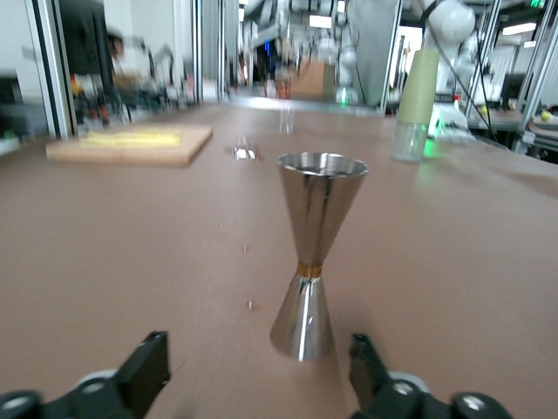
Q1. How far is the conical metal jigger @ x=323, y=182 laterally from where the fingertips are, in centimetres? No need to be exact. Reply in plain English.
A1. Estimate: 3 centimeters right.

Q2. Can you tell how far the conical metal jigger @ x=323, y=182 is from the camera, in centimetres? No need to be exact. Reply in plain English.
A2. Somewhere near 16 centimeters.

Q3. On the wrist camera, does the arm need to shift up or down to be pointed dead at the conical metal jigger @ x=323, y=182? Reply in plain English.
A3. Direction: up.

